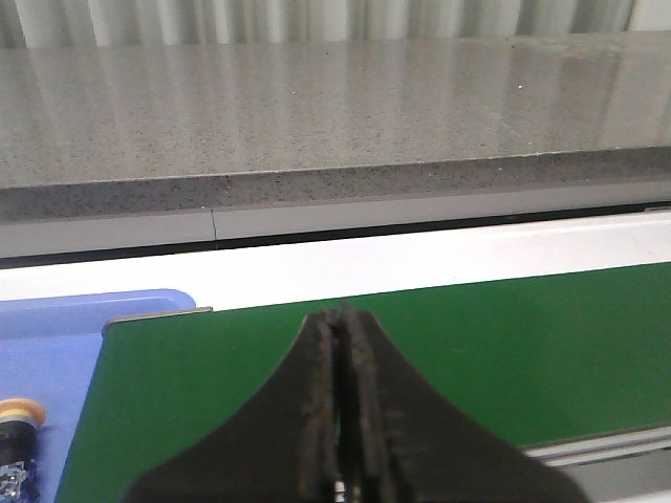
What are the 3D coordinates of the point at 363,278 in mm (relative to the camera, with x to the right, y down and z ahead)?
(27, 51, 522)

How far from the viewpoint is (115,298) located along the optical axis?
45.6cm

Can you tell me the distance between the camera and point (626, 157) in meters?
0.597

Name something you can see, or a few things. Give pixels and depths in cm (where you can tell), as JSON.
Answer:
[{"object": "blue tray", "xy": [62, 336], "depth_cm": 45.5}, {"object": "yellow-orange ring", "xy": [18, 412]}]

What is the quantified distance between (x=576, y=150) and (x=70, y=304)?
21.21 inches

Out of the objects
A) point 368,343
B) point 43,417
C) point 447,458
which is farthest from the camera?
point 43,417

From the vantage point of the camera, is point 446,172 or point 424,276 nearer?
point 424,276

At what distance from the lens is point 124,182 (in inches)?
20.31

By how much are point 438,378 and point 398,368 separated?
264mm

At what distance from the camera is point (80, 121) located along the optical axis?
64.3cm

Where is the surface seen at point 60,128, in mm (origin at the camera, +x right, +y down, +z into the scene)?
(-332, -120, 623)

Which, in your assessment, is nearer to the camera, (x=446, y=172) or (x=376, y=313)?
(x=376, y=313)

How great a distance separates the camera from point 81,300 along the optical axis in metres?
0.452

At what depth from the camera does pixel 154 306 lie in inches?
18.11

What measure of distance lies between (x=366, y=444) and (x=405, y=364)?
0.021m

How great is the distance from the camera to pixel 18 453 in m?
0.331

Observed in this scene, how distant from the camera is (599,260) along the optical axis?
1.770 feet

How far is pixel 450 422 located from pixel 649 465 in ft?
1.087
